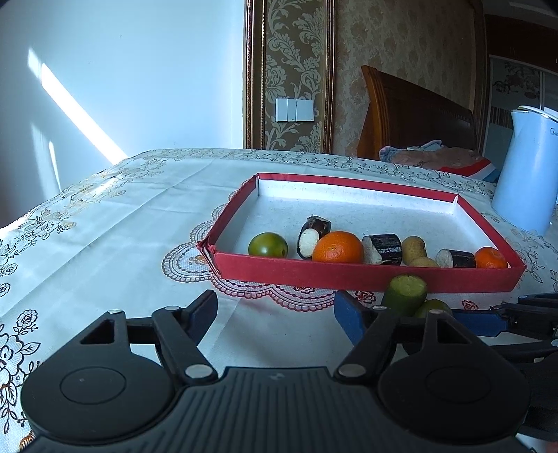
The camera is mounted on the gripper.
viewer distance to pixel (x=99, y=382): 1.8 in
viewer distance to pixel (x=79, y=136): 25.1 in
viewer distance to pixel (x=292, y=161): 22.6 in
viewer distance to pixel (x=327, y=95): 38.6 in
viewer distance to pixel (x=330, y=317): 7.4 in
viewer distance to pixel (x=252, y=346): 6.4 in
